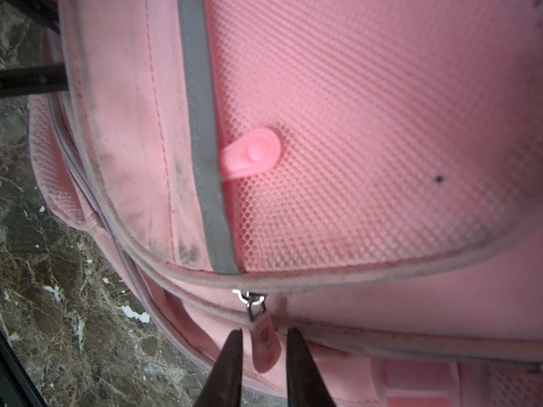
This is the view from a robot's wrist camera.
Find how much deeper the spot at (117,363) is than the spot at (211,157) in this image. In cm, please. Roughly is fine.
roughly 13 cm
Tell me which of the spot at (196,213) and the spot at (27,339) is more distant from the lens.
the spot at (27,339)
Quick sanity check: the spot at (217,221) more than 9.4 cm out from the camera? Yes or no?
no
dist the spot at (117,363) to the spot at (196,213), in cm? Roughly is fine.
roughly 22 cm
